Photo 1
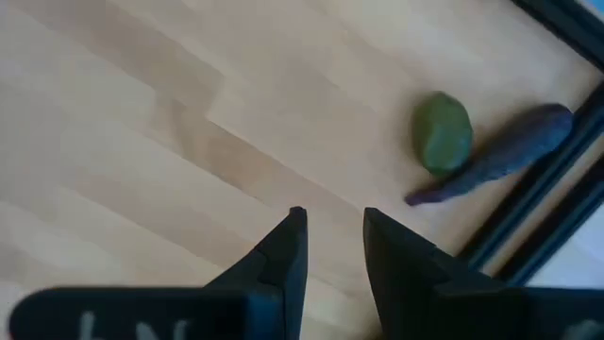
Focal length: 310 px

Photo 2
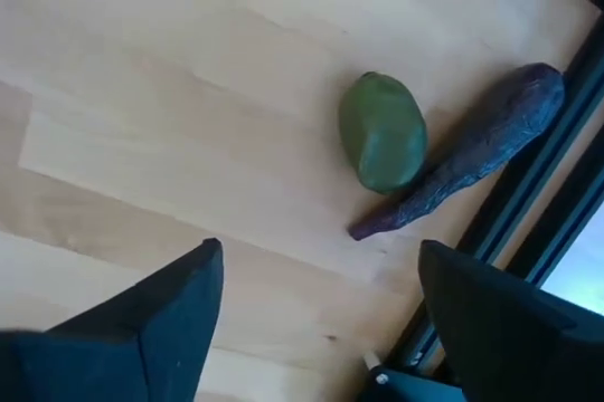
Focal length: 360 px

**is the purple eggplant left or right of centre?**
Right.

